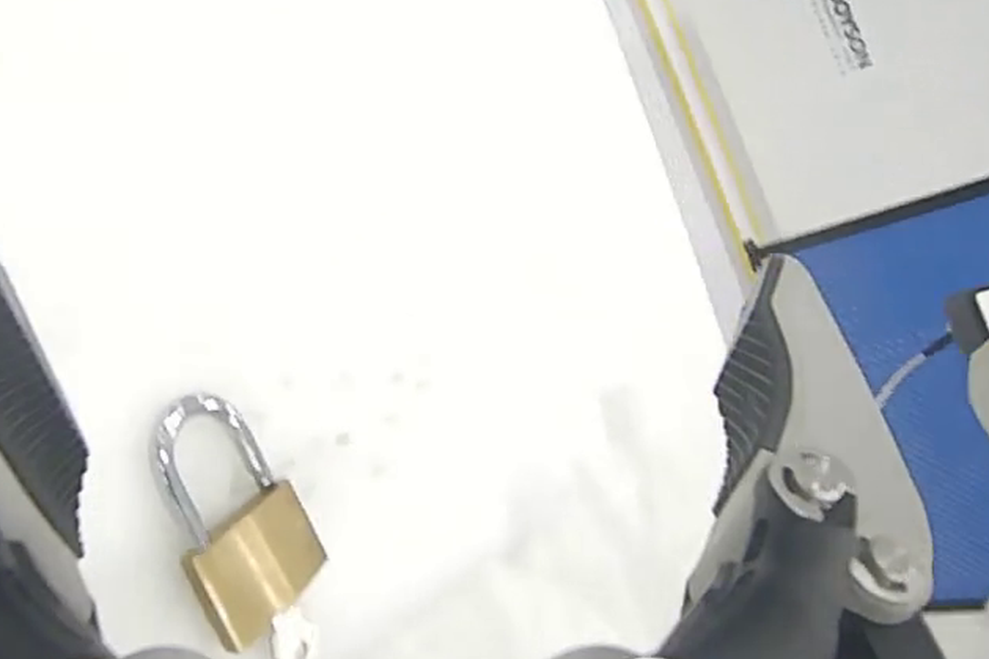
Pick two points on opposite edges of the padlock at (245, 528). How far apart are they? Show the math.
Actual size ≈ 4.4 cm
Opposite edges: (182, 560), (300, 501)
Apparent size = sqrt((300 - 182)^2 + (560 - 501)^2) = 132 px
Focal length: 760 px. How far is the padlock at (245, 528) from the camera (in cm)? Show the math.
Depth = focal length * actual size / apparent size = 760 * 4.4 / 132 = 25.3 cm
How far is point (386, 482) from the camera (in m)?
0.305
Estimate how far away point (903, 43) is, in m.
2.353
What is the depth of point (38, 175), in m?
0.231
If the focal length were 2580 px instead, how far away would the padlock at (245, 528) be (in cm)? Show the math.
Depth = focal length * actual size / apparent size = 2580 * 4.4 / 132 = 86.0 cm
